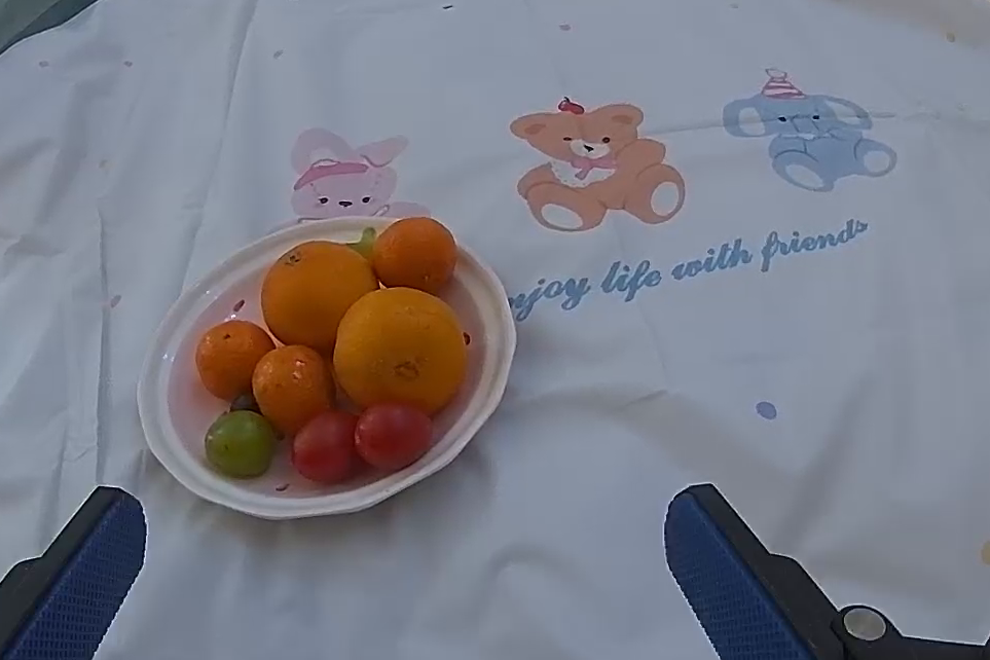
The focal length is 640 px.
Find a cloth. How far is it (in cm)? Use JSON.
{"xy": [889, 321], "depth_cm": 25.8}
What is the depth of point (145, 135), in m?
0.519
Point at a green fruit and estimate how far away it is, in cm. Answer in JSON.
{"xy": [237, 442], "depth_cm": 28.8}
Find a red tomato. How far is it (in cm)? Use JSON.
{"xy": [392, 433], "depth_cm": 26.8}
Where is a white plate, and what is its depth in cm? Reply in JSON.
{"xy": [175, 409], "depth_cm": 31.9}
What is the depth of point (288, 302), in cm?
32.1
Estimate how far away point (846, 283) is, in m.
0.282
